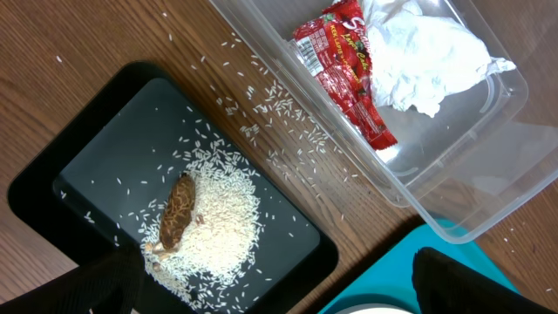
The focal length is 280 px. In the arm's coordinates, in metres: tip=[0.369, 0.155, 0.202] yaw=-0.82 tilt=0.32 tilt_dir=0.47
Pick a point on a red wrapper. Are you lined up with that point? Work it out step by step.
Red wrapper: pixel (332, 40)
Where the gripper would land: (261, 161)
Error right in the picture: about 0.060 m
Error up in the picture: about 0.112 m
Picture right, in the arm's axes = (cos(yaw), sin(yaw)) = (cos(-0.82), sin(-0.82)) = (0.682, -0.731)
Picture up, in the arm's axes = (-sin(yaw), cos(yaw)) = (0.731, 0.682)
Move = error right * picture right + error up * picture up = 0.060 * (0.682, -0.731) + 0.112 * (0.731, 0.682) = (0.123, 0.033) m
Goal = tip + move = (0.369, 0.155) + (0.123, 0.033) = (0.492, 0.188) m
Distance to move = sqrt(0.123^2 + 0.033^2) = 0.127 m
Lined up (within 0.02 m)? 0.127 >= 0.02, so no
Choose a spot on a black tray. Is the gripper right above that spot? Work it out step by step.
Black tray: pixel (84, 157)
Where the gripper would land: (261, 161)
Error right in the picture: about -0.178 m
Error up in the picture: about 0.004 m
Picture right, in the arm's axes = (cos(yaw), sin(yaw)) = (cos(-0.82), sin(-0.82)) = (0.682, -0.731)
Picture up, in the arm's axes = (-sin(yaw), cos(yaw)) = (0.731, 0.682)
Move = error right * picture right + error up * picture up = -0.178 * (0.682, -0.731) + 0.004 * (0.731, 0.682) = (-0.118, 0.133) m
Goal = tip + move = (0.369, 0.155) + (-0.118, 0.133) = (0.251, 0.288) m
Distance to move = sqrt((-0.118)^2 + 0.133^2) = 0.178 m
Lined up (within 0.02 m)? 0.178 >= 0.02, so no
